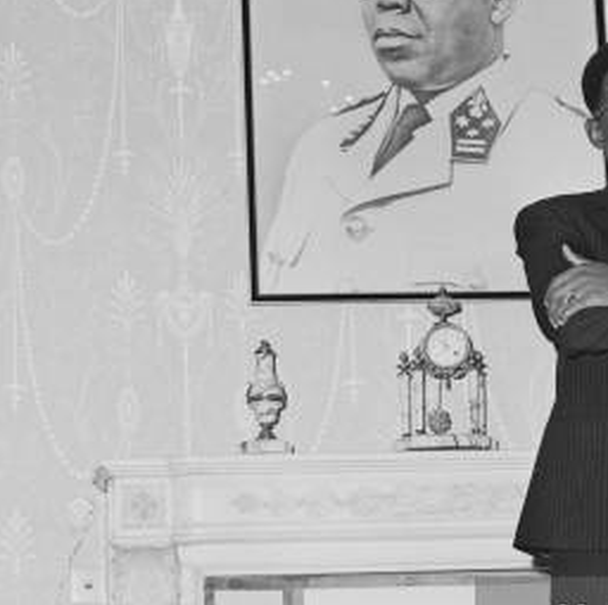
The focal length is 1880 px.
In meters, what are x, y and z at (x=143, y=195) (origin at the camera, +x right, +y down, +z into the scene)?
(-0.36, -0.24, 4.22)

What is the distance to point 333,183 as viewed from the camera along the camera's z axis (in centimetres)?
422

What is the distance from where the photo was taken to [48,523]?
4059 mm

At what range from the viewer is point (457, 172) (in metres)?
4.26

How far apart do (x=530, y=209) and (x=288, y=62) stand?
4.65ft

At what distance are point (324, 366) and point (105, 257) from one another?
1.78ft

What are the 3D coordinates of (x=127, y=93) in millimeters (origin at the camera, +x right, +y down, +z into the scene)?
(-397, -469, 4272)

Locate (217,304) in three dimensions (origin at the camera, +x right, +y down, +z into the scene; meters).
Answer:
(-0.19, 0.01, 4.19)

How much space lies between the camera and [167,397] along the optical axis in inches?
163

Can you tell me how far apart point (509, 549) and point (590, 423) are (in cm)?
99

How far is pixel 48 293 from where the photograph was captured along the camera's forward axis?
4.17 meters

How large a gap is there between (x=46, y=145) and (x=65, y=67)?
188 mm

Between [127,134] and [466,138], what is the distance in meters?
0.77

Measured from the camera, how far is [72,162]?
423 cm

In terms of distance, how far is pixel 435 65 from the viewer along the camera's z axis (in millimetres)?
4320

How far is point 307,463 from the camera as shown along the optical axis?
12.2 feet

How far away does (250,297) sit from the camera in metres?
4.19

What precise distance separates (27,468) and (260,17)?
1148 mm
